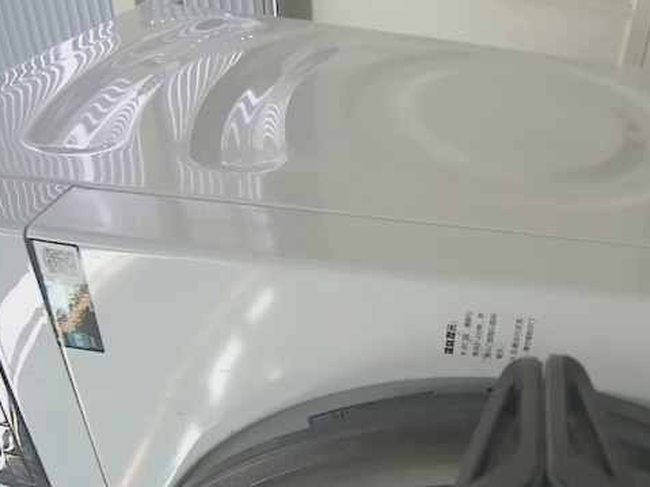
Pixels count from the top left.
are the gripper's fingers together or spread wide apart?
together
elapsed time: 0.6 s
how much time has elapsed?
0.6 s
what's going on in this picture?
a gripper is in front of a glossy white washing machine with molded dents on its top, a sticker at the corner and some printed text on the front.
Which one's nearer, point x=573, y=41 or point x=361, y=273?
Point x=361, y=273.
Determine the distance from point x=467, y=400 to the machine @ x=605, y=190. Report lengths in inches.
6.9 inches.
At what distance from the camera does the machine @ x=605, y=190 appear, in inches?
16.5 inches.
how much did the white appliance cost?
can't tell from the photo
